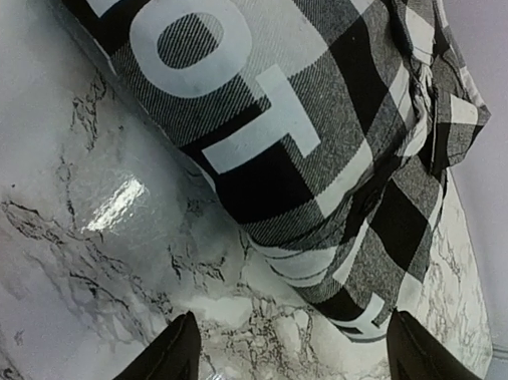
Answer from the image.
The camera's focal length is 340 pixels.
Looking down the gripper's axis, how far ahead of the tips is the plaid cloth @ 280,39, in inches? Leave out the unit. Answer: 1.9
